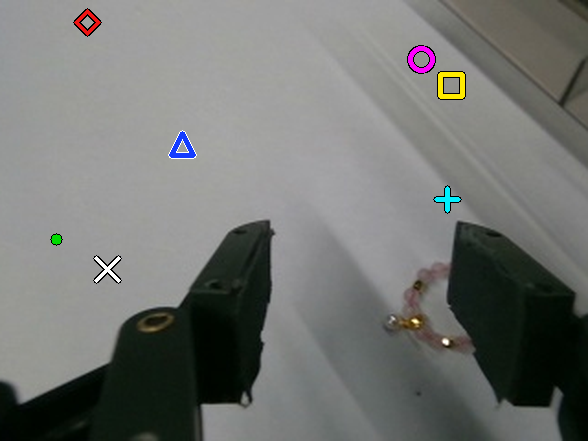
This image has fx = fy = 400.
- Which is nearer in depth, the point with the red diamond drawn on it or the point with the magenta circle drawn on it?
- the point with the magenta circle drawn on it
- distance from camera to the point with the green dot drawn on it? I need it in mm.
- 160 millimeters
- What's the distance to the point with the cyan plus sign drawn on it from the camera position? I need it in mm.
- 126 millimeters
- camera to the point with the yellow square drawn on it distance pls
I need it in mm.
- 140 millimeters
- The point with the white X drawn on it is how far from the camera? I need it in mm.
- 149 millimeters
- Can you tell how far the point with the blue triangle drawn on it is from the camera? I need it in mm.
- 161 millimeters
